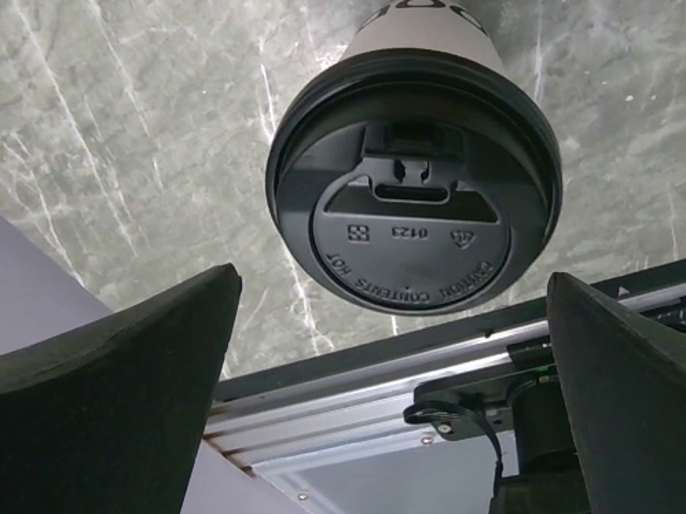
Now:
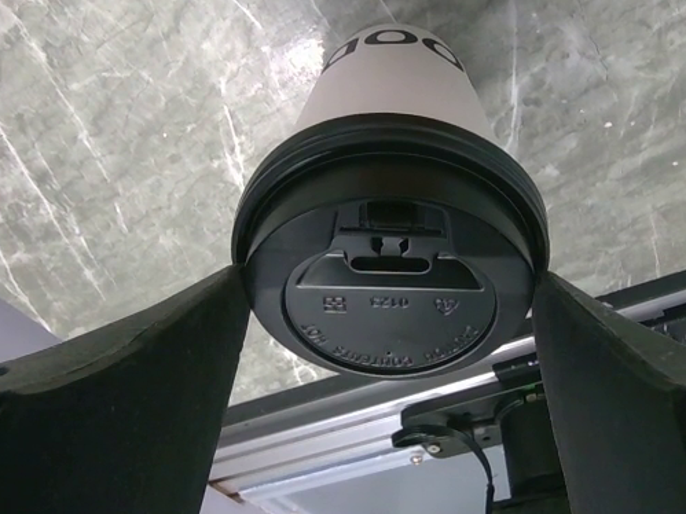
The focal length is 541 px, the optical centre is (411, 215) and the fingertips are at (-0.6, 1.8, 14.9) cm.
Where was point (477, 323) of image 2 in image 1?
[492, 259]
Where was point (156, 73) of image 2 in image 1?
[200, 30]
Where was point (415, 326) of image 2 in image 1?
[433, 260]
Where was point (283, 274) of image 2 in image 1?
[312, 198]
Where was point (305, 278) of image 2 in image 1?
[332, 205]
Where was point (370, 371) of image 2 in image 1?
[389, 307]
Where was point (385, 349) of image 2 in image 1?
[404, 284]
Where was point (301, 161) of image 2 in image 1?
[332, 90]
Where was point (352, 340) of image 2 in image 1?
[374, 272]
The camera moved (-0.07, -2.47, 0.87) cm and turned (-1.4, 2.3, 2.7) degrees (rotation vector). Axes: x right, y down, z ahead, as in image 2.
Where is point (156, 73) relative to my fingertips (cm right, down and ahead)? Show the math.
Match in image 1: (200, 30)
Lens distortion: small
With the camera's turn undone = (200, 30) rotated by (1.4, -2.3, -2.7) degrees = (164, 23)
Parallax in y = 23 − 73 = -50 px
Pixels from centre = 23 − 215 = -192 px
Depth = (focal length × move down − pixels from centre × move ahead) / parallax = (541 × (-2.47) − (-192) × 0.87) / (-50) = (-1336.27 − (-167.04)) / (-50) = -1169.23 / (-50) = 23.4 cm
Right of the camera ≈ -11.2 cm
Down from the camera ≈ -6.2 cm
Offset = (right, down, depth) − fingertips = (-11.2, -6.2, 23.4) − (-0.6, 1.8, 14.9) = (-10.6, -8.0, 8.5) cm
Between the fingers? no
